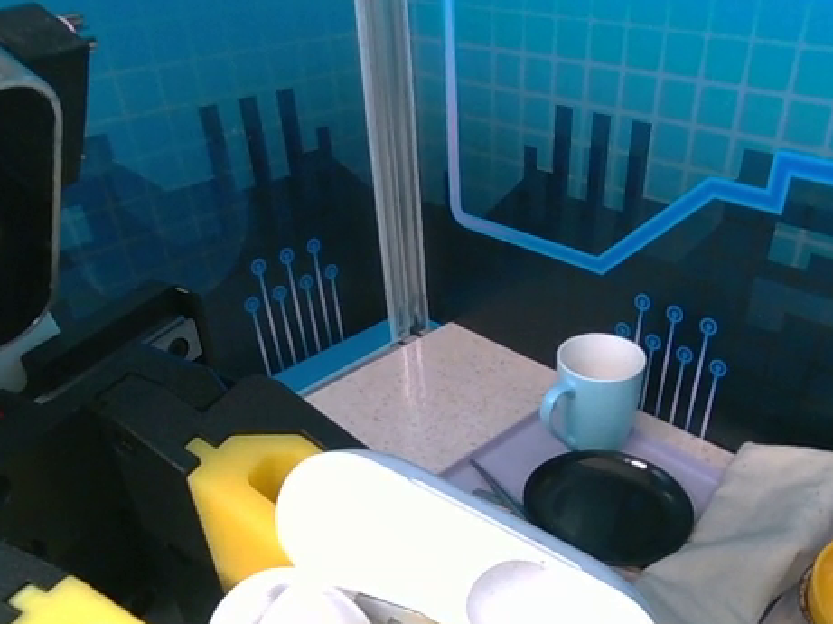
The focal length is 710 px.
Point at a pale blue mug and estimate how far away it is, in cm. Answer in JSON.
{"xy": [589, 407], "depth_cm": 65.5}
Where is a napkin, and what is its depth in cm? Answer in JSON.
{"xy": [761, 530], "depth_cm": 57.1}
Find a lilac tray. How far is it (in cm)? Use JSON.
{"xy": [524, 445], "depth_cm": 71.5}
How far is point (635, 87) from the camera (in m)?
0.623
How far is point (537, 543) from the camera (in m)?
0.098
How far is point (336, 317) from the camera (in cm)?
89.5
